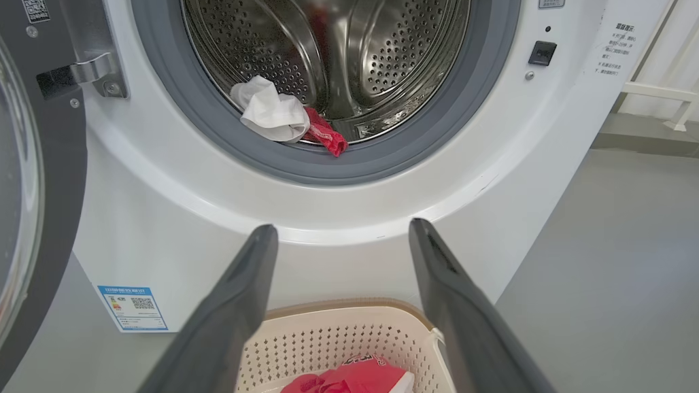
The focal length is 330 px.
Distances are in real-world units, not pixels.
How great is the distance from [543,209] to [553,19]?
0.217 m

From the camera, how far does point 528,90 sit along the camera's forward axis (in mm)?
314

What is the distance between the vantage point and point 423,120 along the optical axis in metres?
0.347

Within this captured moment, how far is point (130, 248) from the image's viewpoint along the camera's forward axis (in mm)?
368

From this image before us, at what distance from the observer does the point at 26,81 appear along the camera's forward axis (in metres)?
0.193

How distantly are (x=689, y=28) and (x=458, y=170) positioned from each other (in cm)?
136.0

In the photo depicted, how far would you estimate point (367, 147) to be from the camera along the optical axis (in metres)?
0.373

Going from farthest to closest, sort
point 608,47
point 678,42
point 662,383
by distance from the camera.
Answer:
point 678,42, point 662,383, point 608,47

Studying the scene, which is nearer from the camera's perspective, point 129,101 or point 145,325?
point 129,101

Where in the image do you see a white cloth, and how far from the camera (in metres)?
(268, 113), 0.362 metres

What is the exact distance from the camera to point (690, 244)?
78.4cm

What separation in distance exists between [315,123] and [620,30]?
12.31 inches

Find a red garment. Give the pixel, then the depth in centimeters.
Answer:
[326,135], 38.1 centimeters

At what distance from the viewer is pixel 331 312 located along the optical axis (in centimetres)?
43.0

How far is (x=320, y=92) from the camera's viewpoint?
419mm

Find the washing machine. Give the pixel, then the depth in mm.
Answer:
(141, 205), 332 mm

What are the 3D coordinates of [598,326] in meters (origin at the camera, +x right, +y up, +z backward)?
(0.435, -0.228, -0.581)

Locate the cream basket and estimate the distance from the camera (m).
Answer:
[326,343], 0.458 m

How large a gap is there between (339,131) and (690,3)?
1.406 metres

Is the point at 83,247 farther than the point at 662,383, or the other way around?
the point at 662,383

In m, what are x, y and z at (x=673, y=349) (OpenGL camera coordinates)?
(0.556, -0.264, -0.557)
